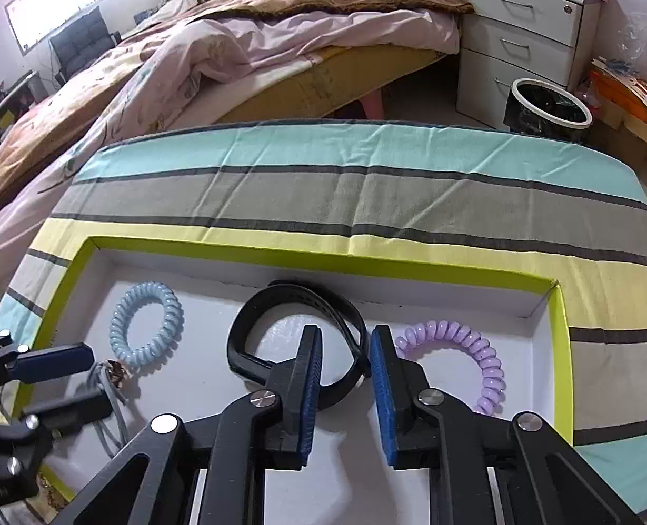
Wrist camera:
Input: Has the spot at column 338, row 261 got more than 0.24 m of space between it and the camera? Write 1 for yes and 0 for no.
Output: 0
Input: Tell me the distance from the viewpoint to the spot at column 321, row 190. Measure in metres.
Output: It's about 0.207 m away.
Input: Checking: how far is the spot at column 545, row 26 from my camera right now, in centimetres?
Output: Depth: 55.5 cm.
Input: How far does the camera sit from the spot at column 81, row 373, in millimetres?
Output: About 160 mm.
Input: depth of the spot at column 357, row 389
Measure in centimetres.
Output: I'd say 13.4 cm.
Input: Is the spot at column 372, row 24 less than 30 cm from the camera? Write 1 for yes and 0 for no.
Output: 0
